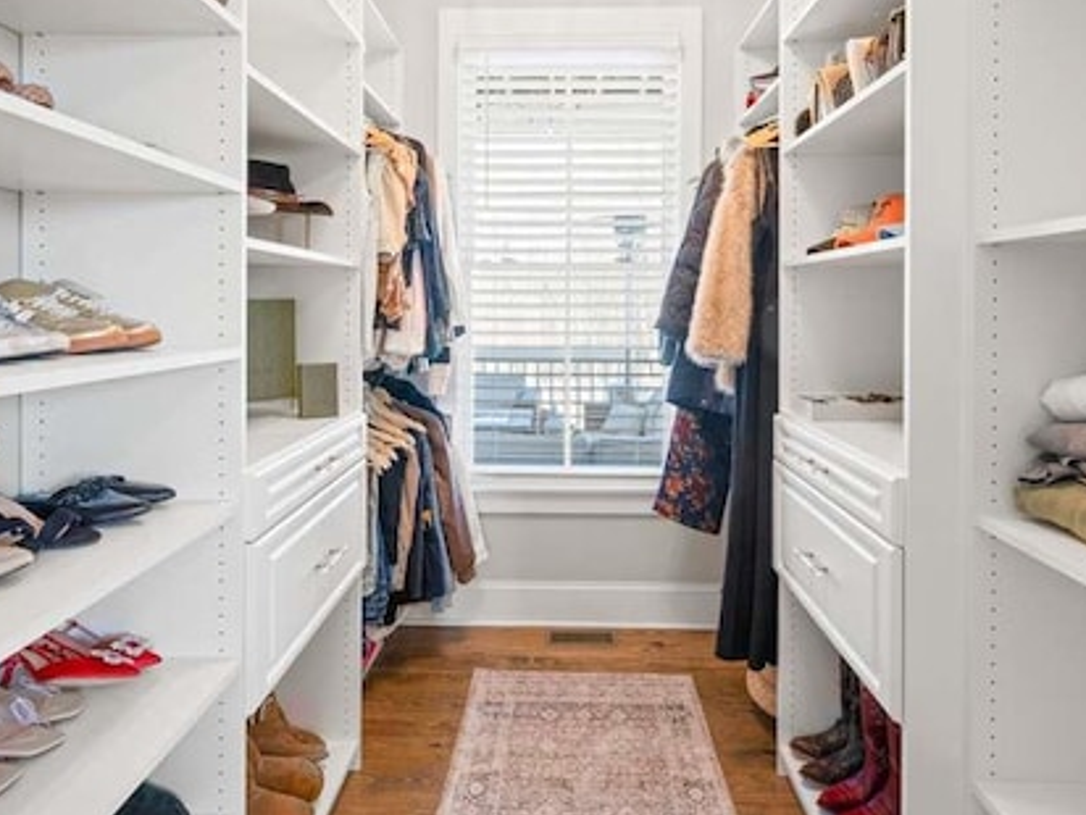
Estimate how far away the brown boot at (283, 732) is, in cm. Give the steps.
Edges: (261, 705), (322, 759)
Physical size: about 19.1 cm
Size in the image = sqrt((322 - 261)^2 + (759 - 705)^2) = 81 px
Focal length: about 890 px
Distance from the camera = focal length * physical size / size in the image = 890 * 19.1 / 81 = 209.9 cm
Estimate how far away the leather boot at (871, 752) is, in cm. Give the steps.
Edges: (876, 699), (831, 814)
Physical size: about 26.9 cm
Size in the image = sqrt((876 - 831)^2 + (814 - 699)^2) = 123 px
Distance from the camera = focal length * physical size / size in the image = 890 * 26.9 / 123 = 194.6 cm
